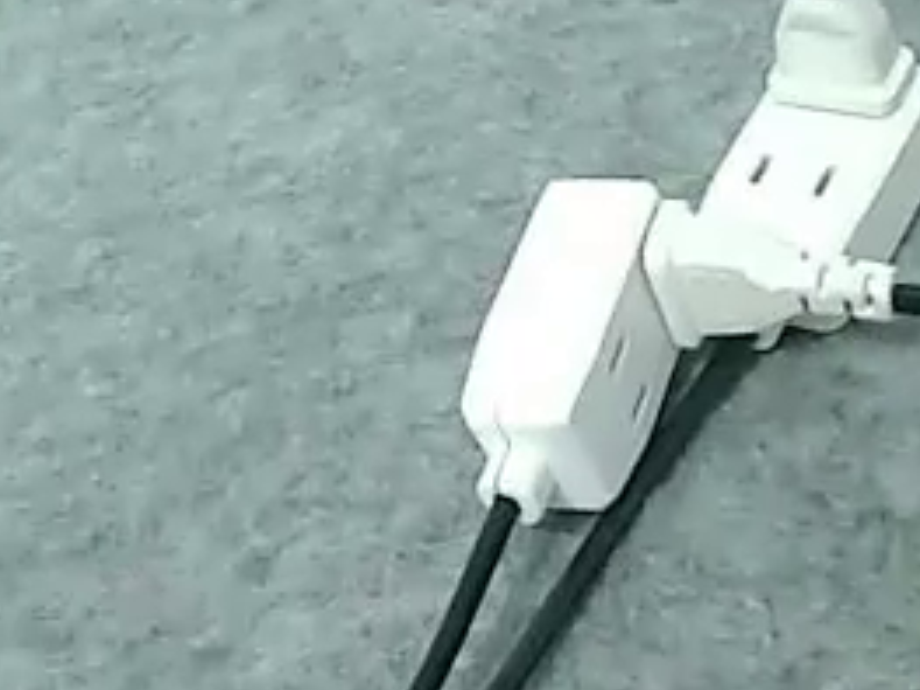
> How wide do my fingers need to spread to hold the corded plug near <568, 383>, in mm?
about 31 mm
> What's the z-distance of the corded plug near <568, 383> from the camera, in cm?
about 23.6 cm
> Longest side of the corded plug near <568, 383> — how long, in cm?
about 5.5 cm
